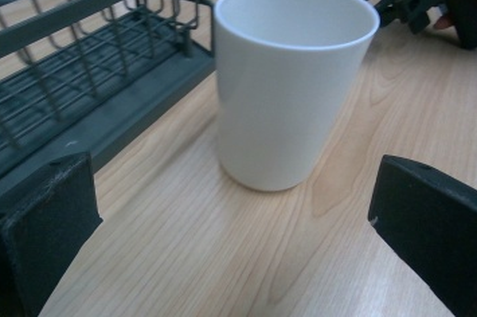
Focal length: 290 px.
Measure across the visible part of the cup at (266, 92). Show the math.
Real size ≈ 6.2 cm
Edges: (218, 92), (347, 92)
Size in the image = 347 - 218 = 129 px
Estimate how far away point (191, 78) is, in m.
0.255
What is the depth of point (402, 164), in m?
0.078
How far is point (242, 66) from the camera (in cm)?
12.6
